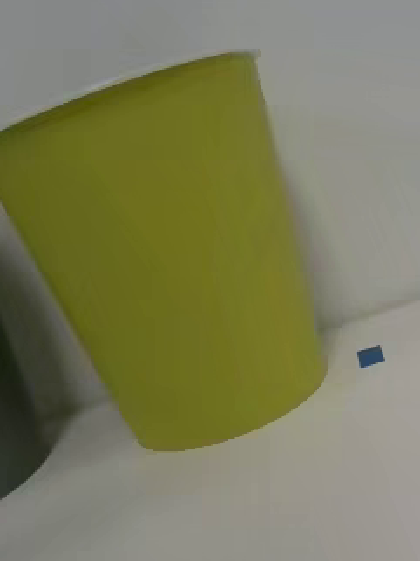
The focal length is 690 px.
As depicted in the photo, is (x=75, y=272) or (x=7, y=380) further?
(x=7, y=380)

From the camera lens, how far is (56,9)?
575mm

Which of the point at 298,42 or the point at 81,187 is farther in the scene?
the point at 298,42

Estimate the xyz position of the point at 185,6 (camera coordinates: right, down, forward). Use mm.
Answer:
(-17, -209, 568)

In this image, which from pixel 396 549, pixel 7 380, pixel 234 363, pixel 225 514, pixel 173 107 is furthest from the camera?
pixel 7 380

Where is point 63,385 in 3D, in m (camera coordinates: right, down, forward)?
(-0.137, 0.101, 0.654)

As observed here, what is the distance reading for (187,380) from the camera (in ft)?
1.48

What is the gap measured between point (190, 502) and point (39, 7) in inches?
15.83

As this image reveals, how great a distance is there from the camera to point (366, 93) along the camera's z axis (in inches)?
22.59

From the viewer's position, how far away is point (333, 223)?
60.3 cm

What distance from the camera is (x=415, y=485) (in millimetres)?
318

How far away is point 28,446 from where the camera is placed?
0.54 m

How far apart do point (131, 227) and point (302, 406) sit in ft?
0.55

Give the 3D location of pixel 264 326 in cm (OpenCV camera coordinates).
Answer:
(3.6, 3.1, 45.5)

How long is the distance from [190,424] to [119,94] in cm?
21.0

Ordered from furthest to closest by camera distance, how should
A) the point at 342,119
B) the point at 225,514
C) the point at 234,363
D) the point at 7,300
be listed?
the point at 7,300 → the point at 342,119 → the point at 234,363 → the point at 225,514

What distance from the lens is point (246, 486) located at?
382 mm

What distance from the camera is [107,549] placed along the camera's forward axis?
37.1 cm

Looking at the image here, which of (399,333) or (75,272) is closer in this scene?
(75,272)

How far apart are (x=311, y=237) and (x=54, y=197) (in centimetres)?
25.6

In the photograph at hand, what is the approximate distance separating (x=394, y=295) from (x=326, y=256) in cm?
7.2

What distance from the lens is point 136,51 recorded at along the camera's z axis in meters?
0.58

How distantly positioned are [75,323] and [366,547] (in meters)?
0.26
